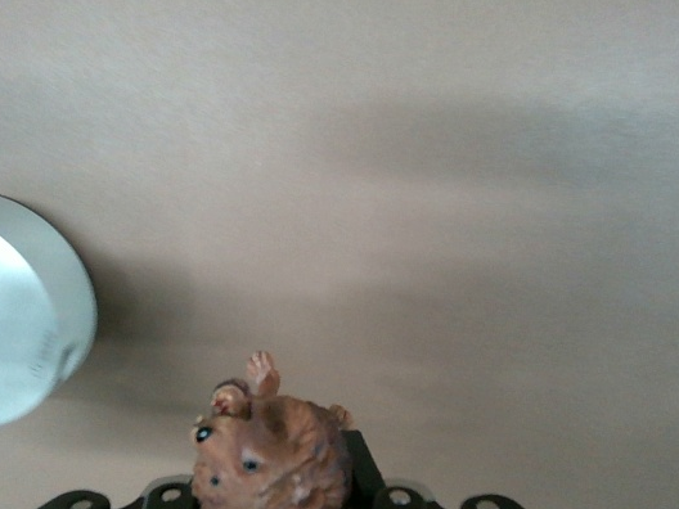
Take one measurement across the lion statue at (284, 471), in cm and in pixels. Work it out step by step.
Real span ≈ 3.6 cm
Edge pixels: (193, 471), (351, 471)
Span in pixels = 351 - 193 = 158 px
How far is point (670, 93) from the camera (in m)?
0.224
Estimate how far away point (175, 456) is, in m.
0.299
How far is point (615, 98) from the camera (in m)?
0.226
